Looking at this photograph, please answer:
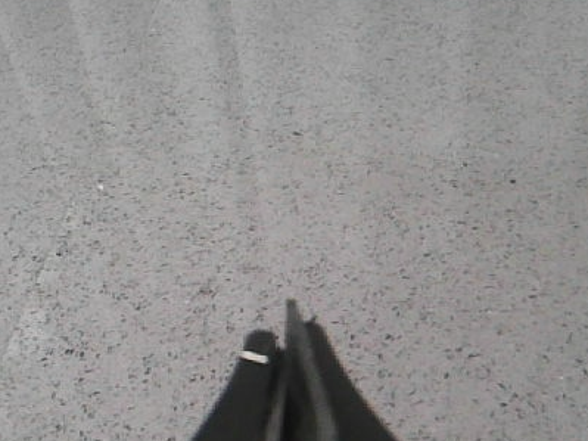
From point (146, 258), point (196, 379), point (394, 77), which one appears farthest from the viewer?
point (394, 77)

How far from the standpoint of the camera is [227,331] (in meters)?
0.32

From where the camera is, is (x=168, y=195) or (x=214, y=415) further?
(x=168, y=195)

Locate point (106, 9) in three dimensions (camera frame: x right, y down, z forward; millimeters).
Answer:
(-157, -176, 598)

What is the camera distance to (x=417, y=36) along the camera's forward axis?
516mm

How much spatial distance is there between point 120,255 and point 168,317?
52 millimetres

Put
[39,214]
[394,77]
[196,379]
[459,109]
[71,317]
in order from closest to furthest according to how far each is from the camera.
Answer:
[196,379]
[71,317]
[39,214]
[459,109]
[394,77]

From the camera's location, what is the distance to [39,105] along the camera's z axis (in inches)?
18.98

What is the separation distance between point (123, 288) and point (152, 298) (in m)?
0.02

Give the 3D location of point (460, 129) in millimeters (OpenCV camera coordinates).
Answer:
(96, -53, 421)

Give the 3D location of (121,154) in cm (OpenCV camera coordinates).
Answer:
(-10.3, -3.9, 42.8)

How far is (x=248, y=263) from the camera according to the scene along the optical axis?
0.35 meters

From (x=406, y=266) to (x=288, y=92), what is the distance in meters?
0.18

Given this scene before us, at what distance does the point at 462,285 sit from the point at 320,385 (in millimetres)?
242

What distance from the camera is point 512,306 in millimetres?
314

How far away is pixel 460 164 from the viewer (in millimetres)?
394

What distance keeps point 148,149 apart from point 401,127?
0.15 metres

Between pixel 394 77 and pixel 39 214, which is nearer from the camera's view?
pixel 39 214

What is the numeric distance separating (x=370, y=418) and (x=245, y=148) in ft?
1.13

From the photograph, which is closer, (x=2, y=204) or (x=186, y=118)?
(x=2, y=204)

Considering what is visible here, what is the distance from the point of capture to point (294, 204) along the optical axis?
37.9cm

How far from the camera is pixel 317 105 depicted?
454 mm

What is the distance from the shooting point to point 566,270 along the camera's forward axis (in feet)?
1.07
